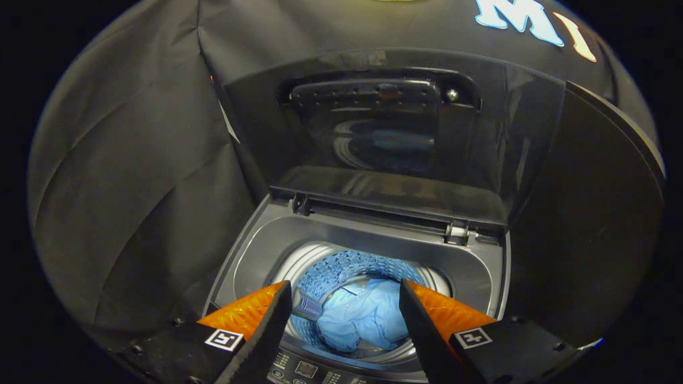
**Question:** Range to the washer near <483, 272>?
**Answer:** 20.6 cm

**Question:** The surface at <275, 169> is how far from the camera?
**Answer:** 30.5 cm

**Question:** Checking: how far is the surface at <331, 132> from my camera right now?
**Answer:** 22.7 cm

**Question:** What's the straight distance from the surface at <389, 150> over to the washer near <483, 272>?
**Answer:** 20.8 cm

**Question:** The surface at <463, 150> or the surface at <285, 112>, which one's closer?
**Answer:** the surface at <463, 150>

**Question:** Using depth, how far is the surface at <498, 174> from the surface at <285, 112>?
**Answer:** 24.1 cm

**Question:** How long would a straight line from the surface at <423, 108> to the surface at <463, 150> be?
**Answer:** 6.1 cm

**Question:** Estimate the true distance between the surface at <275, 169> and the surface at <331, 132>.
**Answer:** 12.1 cm

